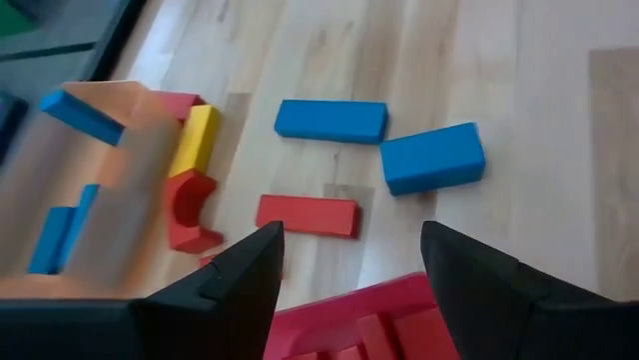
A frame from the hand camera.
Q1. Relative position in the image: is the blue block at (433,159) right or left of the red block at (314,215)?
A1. right

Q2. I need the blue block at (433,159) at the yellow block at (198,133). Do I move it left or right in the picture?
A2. left

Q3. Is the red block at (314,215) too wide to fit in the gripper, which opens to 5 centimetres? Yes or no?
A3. no

